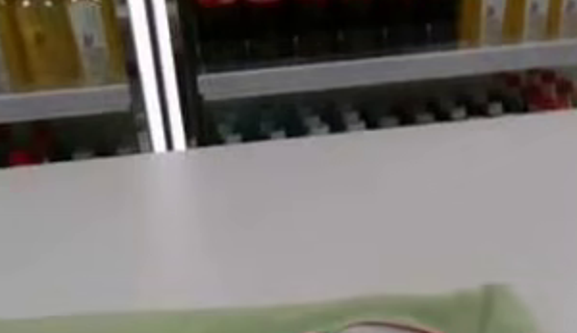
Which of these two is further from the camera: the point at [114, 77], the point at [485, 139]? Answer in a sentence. Between the point at [114, 77] and the point at [485, 139], the one lying at greater depth is the point at [114, 77].
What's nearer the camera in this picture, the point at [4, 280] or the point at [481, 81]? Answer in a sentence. Checking the point at [4, 280] against the point at [481, 81], the one with less depth is the point at [4, 280].
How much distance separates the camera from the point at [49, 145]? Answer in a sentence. The photo places the point at [49, 145] at a depth of 1.12 m.
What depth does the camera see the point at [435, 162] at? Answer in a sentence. From where the picture was taken, the point at [435, 162] is about 0.43 m away.
